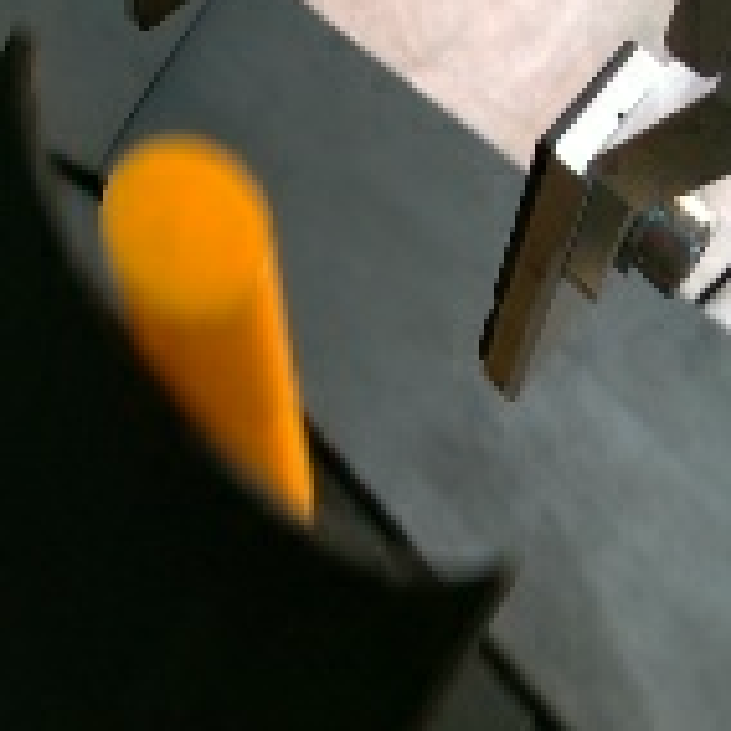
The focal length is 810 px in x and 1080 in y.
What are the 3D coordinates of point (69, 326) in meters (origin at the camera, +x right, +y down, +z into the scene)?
(-0.050, -0.005, 0.132)

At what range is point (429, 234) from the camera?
1.452 ft

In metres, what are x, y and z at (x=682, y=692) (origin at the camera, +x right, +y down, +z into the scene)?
(0.118, 0.092, 0.322)

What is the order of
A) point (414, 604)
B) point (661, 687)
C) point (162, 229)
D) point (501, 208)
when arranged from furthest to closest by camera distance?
point (501, 208) > point (661, 687) > point (162, 229) > point (414, 604)

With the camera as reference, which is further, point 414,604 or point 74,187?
point 74,187

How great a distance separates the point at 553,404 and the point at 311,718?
0.297 m

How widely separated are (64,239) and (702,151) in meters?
0.099

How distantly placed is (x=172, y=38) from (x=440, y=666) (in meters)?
0.468

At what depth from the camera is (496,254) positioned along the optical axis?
0.440 meters

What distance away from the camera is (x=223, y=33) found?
0.527m

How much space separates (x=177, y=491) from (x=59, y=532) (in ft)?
0.083

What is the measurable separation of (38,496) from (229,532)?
0.039 meters

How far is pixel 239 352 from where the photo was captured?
124 millimetres

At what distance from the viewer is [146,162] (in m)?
0.132

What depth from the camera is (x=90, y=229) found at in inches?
15.65

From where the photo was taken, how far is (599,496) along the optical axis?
1.197 ft

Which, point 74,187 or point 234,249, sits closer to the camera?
point 234,249

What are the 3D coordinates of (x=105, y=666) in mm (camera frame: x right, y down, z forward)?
(-40, 35, 123)

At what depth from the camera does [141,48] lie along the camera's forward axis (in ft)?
1.573

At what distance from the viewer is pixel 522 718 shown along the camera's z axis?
19.4cm

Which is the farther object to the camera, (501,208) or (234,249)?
(501,208)

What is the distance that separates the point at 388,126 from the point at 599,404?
0.184m

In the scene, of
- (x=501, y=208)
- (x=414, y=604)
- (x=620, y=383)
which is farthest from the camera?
(x=501, y=208)
